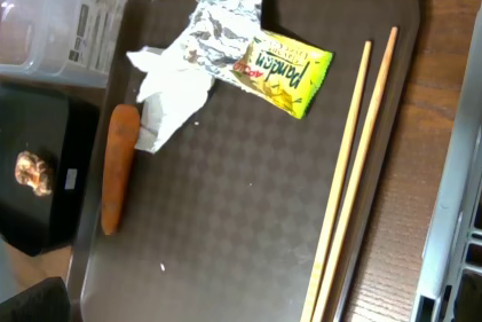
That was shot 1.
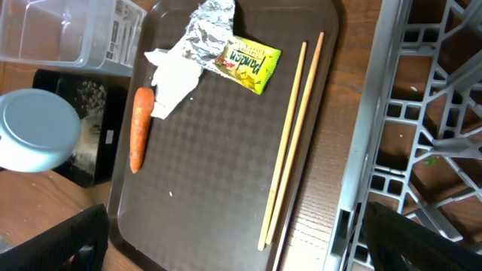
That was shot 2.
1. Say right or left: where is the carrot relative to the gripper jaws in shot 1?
left
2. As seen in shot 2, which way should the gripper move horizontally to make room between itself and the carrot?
right
